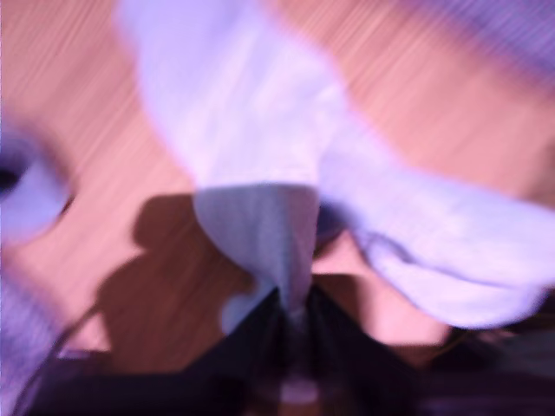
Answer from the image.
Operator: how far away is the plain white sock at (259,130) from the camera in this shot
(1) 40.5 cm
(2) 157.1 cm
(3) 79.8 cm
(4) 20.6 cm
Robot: 4
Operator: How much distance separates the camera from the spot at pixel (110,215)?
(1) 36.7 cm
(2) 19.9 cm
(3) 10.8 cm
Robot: 2
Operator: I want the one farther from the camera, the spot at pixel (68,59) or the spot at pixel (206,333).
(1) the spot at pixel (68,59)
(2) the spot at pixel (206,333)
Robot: 1
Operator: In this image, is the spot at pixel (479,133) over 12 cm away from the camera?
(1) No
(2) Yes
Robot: 2
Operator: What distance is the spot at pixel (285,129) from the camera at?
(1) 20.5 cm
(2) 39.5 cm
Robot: 1
